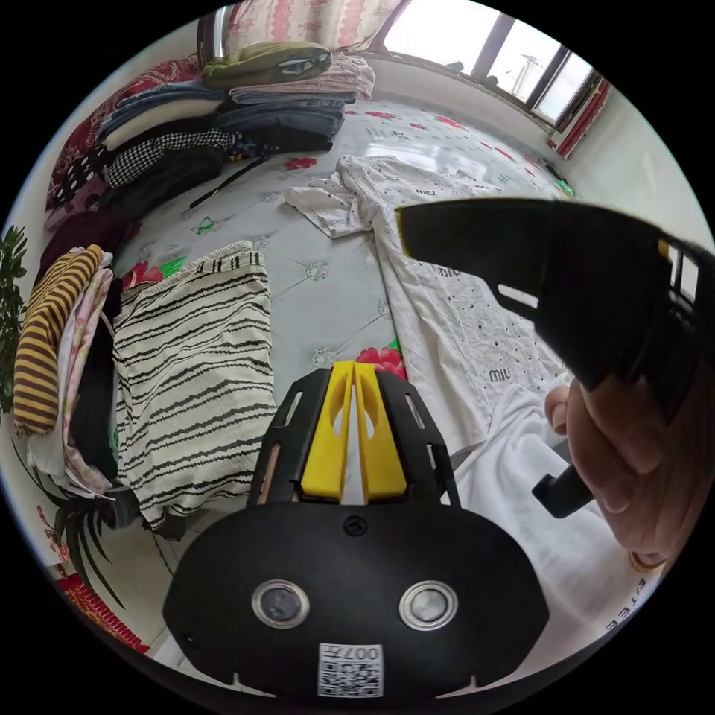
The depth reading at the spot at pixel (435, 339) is 30.1 centimeters.
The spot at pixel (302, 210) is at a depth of 34.0 centimeters.
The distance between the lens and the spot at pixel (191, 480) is 15.5 centimeters.
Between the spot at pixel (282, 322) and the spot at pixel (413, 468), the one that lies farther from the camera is the spot at pixel (282, 322).
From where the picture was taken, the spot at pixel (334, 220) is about 33.8 centimeters away.
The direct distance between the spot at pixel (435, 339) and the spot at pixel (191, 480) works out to 36.3 centimeters.
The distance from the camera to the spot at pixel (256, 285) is 27.1 centimeters.
